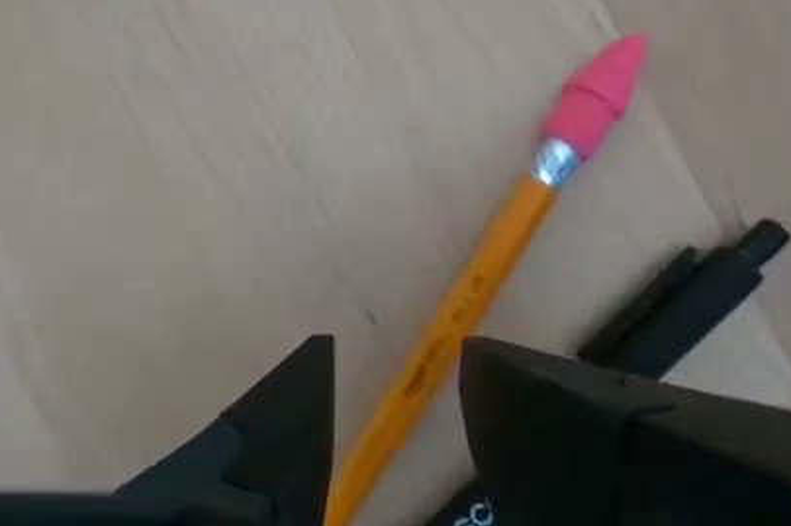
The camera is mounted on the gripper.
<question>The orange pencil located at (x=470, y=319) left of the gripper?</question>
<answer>No.</answer>
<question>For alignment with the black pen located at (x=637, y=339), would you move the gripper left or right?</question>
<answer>right</answer>
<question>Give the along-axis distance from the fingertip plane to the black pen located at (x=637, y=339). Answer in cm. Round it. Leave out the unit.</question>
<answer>1</answer>
